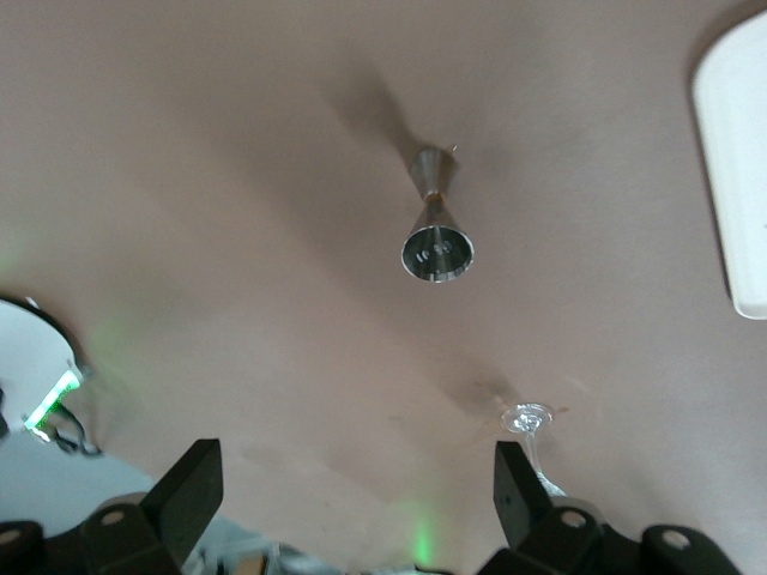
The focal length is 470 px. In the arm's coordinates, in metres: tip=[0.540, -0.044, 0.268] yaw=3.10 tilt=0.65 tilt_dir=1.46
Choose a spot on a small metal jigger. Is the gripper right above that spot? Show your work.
Small metal jigger: at (434, 229)
Where the gripper would land: (390, 136)
Offset right in the picture ≈ 0.033 m
Offset up in the picture ≈ -0.013 m
Picture right, in the arm's axes = (cos(yaw), sin(yaw)) = (cos(3.10), sin(3.10)) = (-0.999, 0.042)
Picture up, in the arm's axes = (-sin(yaw), cos(yaw)) = (-0.042, -0.999)
Move = offset right × picture right + offset up × picture up = 0.033 × (-0.999, 0.042) + (-0.013) × (-0.042, -0.999) = (-0.032, 0.014) m
Goal = tip + move = (0.540, -0.044) + (-0.032, 0.014) = (0.508, -0.030) m
Distance to move = √((-0.032)² + 0.014²) = 0.035 m
Lined up (within 0.02 m)? 0.035 ≥ 0.02, so no
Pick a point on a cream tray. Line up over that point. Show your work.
Cream tray: at (738, 167)
Where the gripper would land: (390, 136)
Offset right in the picture ≈ 0.281 m
Offset up in the picture ≈ -0.020 m
Picture right, in the arm's axes = (cos(yaw), sin(yaw)) = (cos(3.10), sin(3.10)) = (-0.999, 0.042)
Picture up, in the arm's axes = (-sin(yaw), cos(yaw)) = (-0.042, -0.999)
Move = offset right × picture right + offset up × picture up = 0.281 × (-0.999, 0.042) + (-0.020) × (-0.042, -0.999) = (-0.280, 0.032) m
Goal = tip + move = (0.540, -0.044) + (-0.280, 0.032) = (0.260, -0.012) m
Distance to move = √((-0.280)² + 0.032²) = 0.282 m
Lined up to begin with (within 0.02 m)? 0.282 ≥ 0.02, so no
